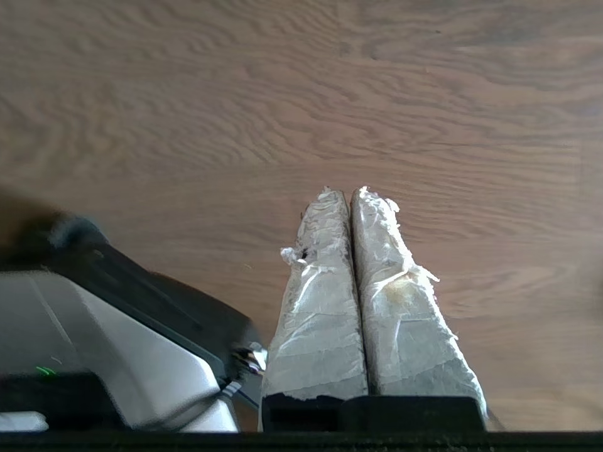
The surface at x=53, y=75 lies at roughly 53.9 cm from the camera.
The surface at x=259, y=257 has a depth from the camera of 59.0 cm.
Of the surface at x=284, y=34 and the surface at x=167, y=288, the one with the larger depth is the surface at x=284, y=34.
